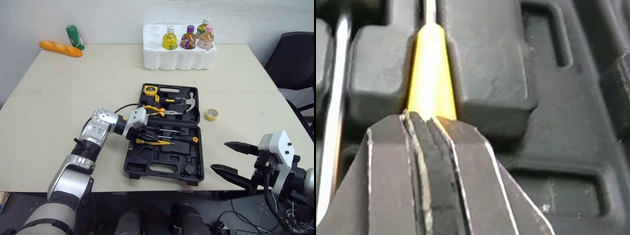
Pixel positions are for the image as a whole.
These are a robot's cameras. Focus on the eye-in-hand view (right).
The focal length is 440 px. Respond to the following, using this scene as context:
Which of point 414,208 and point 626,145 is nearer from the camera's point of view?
point 414,208

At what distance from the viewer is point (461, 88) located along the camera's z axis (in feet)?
0.391

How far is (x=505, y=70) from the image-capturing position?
127mm

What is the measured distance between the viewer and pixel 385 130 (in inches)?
3.06

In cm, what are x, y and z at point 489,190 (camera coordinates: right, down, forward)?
(0.2, 1.1, 6.6)

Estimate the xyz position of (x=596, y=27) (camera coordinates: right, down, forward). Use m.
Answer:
(0.040, -0.029, 0.156)

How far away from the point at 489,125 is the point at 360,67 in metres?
0.038

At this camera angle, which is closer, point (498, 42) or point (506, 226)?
point (506, 226)

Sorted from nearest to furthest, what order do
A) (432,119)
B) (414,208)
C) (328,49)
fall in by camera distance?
(414,208)
(432,119)
(328,49)

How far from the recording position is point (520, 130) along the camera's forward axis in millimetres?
125

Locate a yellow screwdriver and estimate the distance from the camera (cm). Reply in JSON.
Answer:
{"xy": [431, 79], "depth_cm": 11.2}

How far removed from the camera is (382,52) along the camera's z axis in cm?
11.9

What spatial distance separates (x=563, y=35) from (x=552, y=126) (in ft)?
0.127

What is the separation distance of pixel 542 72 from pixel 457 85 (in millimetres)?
38

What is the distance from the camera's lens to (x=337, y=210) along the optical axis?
0.062 meters

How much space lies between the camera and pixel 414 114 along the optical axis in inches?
3.51

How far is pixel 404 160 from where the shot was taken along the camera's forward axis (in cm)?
6.8

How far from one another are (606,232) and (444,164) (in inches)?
2.77
